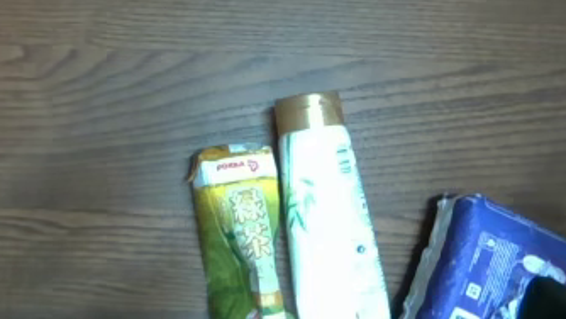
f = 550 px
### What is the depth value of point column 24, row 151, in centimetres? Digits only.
38.9

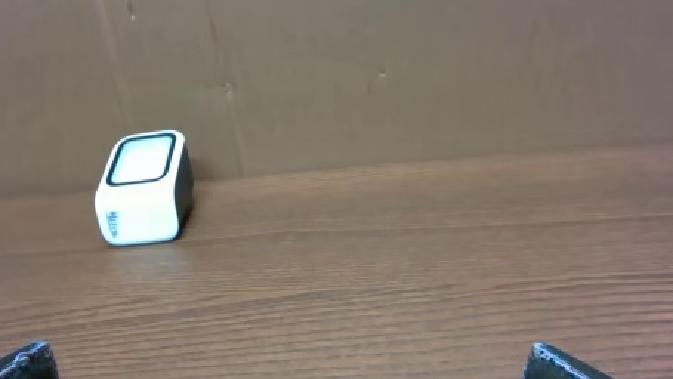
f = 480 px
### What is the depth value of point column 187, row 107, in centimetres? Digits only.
61.6

